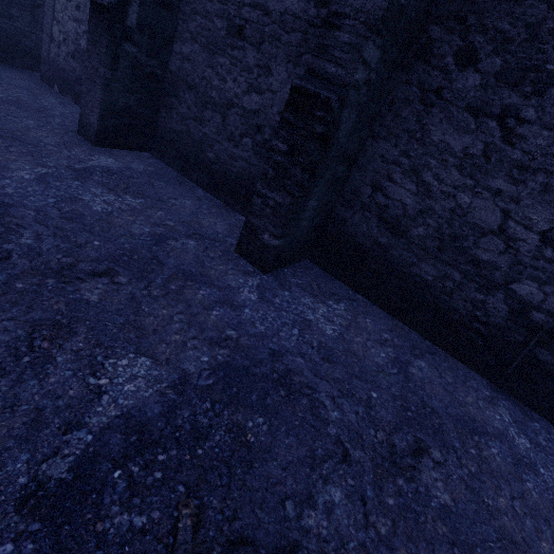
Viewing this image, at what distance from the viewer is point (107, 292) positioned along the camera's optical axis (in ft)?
10.4

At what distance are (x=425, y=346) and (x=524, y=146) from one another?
2.68m

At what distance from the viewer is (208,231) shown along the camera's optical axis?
5058 mm

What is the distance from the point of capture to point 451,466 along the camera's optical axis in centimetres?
295

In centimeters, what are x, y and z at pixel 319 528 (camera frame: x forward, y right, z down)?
(215, 27, 154)

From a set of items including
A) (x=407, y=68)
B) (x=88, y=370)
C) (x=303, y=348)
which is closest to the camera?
(x=88, y=370)

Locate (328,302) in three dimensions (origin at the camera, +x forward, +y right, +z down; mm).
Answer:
(4572, 698, 341)

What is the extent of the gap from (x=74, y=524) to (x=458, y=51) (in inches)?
211

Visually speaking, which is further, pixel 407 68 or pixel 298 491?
pixel 407 68

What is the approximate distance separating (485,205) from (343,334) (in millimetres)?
2327

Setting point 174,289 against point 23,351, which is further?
point 174,289

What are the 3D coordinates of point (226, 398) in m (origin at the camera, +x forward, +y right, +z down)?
(2.69, -0.39, 0.93)

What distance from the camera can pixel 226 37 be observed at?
5.47 m

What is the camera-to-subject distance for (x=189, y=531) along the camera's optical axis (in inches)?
74.6

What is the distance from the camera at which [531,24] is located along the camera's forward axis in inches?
133

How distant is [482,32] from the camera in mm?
3618

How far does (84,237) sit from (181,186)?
2.74 meters

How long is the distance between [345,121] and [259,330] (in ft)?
8.54

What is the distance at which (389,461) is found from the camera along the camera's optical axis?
276 cm

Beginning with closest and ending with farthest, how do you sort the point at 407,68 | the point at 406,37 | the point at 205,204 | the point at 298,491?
1. the point at 298,491
2. the point at 406,37
3. the point at 407,68
4. the point at 205,204

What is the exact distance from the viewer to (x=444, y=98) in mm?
3963

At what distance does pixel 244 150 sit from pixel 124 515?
5201 mm

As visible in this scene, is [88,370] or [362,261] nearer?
[88,370]
